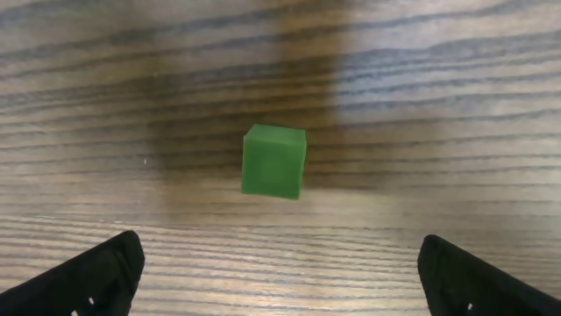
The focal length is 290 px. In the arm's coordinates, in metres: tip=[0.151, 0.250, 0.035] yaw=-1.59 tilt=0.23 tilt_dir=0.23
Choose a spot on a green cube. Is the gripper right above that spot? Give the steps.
Green cube: pixel (273, 161)
Spot straight below the gripper: (287, 189)
Error right in the image ~ -0.005 m
Error up in the image ~ 0.023 m
Image right, in the arm's axes = (cos(yaw), sin(yaw)) = (cos(-1.59), sin(-1.59)) = (-0.019, -1.000)
Image up, in the arm's axes = (-sin(yaw), cos(yaw)) = (1.000, -0.019)
Move = error right * image right + error up * image up = -0.005 * (-0.019, -1.000) + 0.023 * (1.000, -0.019) = (0.023, 0.005) m
Target = tip + move = (0.151, 0.250) + (0.023, 0.005) = (0.174, 0.255) m
Distance to move = sqrt(0.023**2 + 0.005**2) = 0.024 m
Lined up (within 0.02 m)? 0.024 >= 0.02, so no
